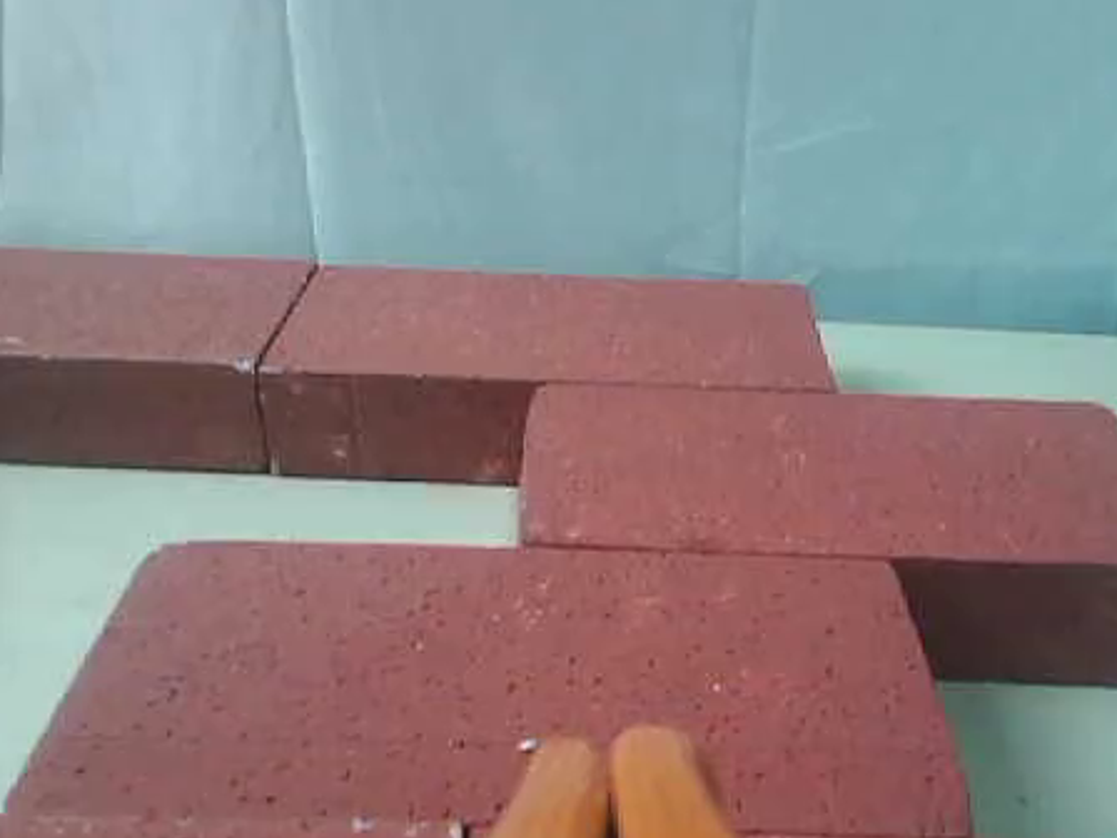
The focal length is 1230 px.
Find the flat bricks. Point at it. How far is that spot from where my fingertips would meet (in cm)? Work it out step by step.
Where the fingertips would meet: pixel (617, 826), depth ≈ 12.0 cm
Flat bricks: pixel (504, 667), depth ≈ 34.7 cm
Ahead = object depth - fingertip depth = 34.7 - 12.0 = 22.7 cm
Right of the fingertips ≈ -3.3 cm
Down from the fingertips ≈ 1.5 cm
Distance = sqrt(ahead^2 + right^2 + down^2) = sqrt(22.7^2 + (-3.3)^2 + 1.5^2) = 23.0 cm
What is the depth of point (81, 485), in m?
0.514
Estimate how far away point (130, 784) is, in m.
0.306
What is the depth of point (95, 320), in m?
0.528
